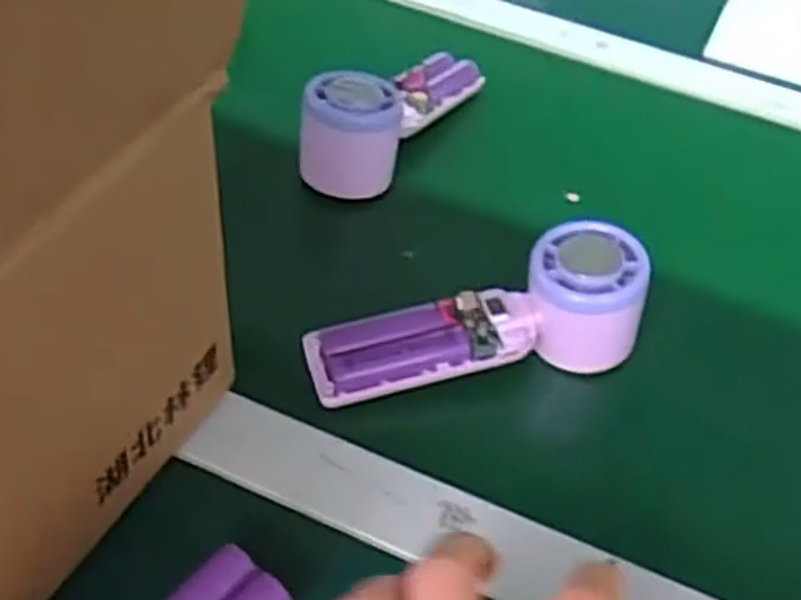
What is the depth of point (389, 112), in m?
0.544
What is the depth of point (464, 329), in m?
0.417
